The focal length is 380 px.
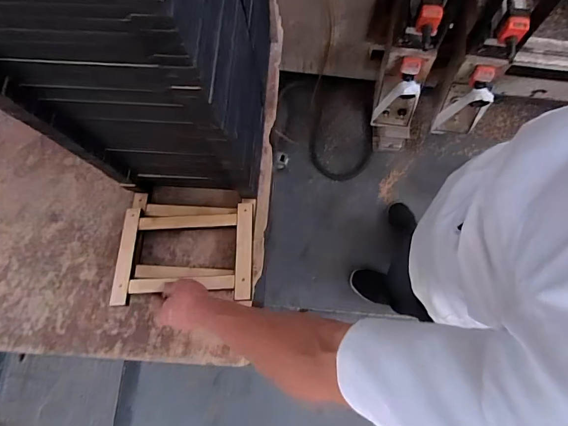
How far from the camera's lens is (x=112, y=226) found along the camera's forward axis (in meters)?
0.75

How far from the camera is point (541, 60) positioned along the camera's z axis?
124.2cm

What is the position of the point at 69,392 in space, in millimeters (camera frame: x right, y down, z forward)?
(-742, 627, 1382)

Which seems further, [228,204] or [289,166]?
[289,166]

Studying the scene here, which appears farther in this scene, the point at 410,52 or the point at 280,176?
the point at 280,176

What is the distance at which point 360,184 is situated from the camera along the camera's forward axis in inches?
58.09

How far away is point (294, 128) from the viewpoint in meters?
1.50

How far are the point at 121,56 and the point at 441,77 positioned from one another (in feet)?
4.40

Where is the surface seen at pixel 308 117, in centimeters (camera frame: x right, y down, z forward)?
(10.3, -38.2, 152.2)

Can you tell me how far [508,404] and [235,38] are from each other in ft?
1.50

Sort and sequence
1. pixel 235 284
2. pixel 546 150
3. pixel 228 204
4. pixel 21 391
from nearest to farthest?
pixel 546 150, pixel 235 284, pixel 228 204, pixel 21 391

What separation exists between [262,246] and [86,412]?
1.08m

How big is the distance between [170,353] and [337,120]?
1.14 m

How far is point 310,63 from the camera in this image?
1.47m

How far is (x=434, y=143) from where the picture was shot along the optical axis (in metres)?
1.48

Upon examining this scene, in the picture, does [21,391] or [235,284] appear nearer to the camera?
[235,284]

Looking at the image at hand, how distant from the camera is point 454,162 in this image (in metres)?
1.47

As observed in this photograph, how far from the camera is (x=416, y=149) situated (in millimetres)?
1491

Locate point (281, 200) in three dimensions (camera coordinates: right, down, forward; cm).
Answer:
(-0.7, -4.7, 142.2)

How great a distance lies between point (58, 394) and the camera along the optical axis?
138.0 centimetres

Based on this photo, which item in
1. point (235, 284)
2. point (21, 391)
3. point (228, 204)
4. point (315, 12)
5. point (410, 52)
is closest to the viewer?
point (235, 284)

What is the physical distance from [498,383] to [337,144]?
1396 mm

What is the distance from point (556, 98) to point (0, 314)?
1.83m
